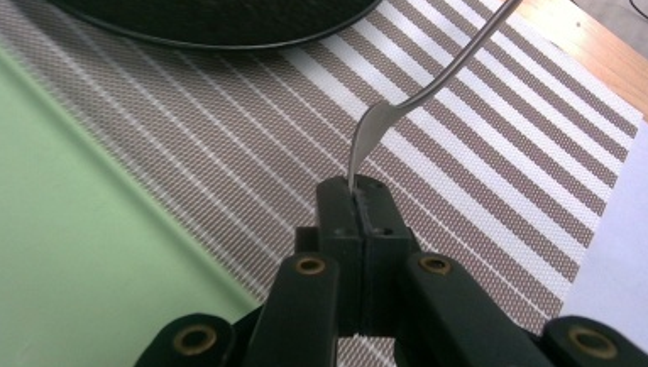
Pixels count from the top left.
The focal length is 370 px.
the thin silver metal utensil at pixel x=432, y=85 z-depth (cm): 19.2
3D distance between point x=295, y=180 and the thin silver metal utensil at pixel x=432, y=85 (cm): 9.1
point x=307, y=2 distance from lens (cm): 18.2
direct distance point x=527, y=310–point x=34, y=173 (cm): 20.7
